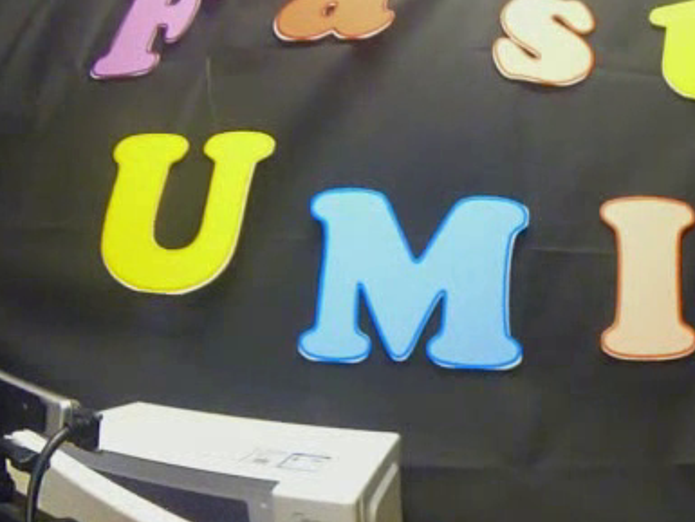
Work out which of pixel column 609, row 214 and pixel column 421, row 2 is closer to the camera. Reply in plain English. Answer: Pixel column 609, row 214 is nearer.
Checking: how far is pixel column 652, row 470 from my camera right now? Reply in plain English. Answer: It's about 739mm away.
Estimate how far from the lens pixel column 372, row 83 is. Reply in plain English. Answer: About 988mm.
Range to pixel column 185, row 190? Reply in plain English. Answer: Roughly 999mm from the viewpoint.
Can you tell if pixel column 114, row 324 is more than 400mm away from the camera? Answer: Yep
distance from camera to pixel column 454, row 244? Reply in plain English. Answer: Estimated at 894mm.
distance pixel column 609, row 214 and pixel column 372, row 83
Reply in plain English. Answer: I'd say 483mm.
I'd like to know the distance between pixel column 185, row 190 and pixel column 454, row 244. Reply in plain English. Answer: It comes to 485mm.
